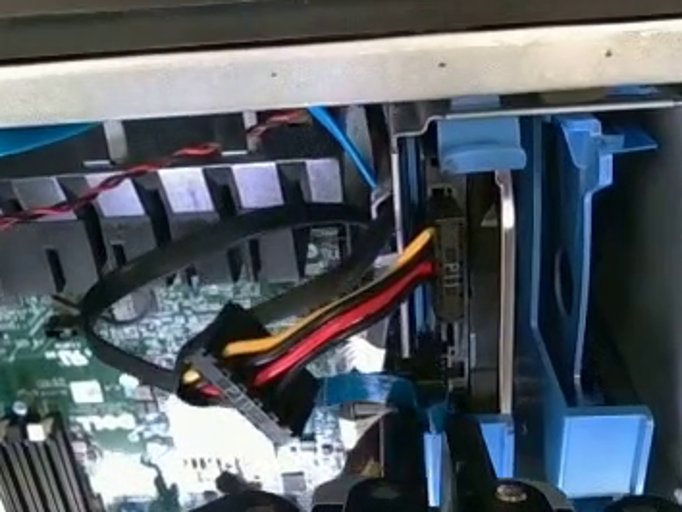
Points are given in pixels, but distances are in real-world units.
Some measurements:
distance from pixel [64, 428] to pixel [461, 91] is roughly 302 millimeters
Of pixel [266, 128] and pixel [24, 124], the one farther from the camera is pixel [266, 128].
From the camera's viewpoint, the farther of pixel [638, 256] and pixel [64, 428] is pixel [64, 428].
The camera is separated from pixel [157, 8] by 124 millimeters.
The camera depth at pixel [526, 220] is 203 millimeters.
